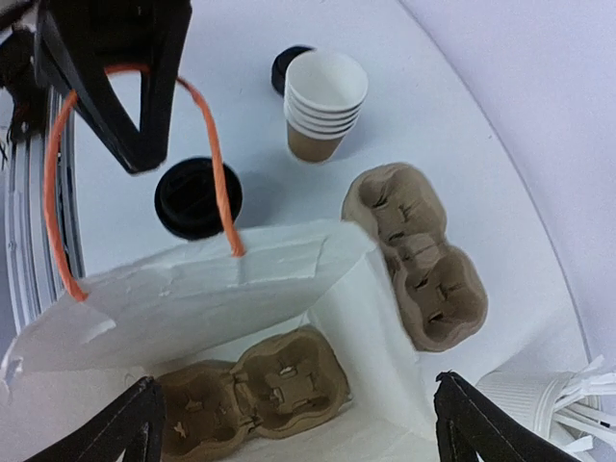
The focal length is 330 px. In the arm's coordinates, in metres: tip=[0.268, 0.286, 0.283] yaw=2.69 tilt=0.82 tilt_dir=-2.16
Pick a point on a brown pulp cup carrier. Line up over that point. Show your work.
Brown pulp cup carrier: pixel (392, 201)
Spot straight below the gripper: (268, 364)
Error right in the image ≈ 0.151 m
Error up in the image ≈ 0.186 m
Image right, in the arm's axes = (cos(yaw), sin(yaw)) = (cos(2.69), sin(2.69)) = (-0.900, 0.436)
Image up, in the arm's axes = (-sin(yaw), cos(yaw)) = (-0.436, -0.900)
Move = error right * image right + error up * image up = 0.151 * (-0.900, 0.436) + 0.186 * (-0.436, -0.900) = (-0.217, -0.102) m
New position = tip + move = (0.268, 0.286) + (-0.217, -0.102) = (0.051, 0.184) m
Distance to move = sqrt((-0.217)^2 + (-0.102)^2) = 0.240 m
Already lined up (within 0.02 m)? 0.240 >= 0.02, so no
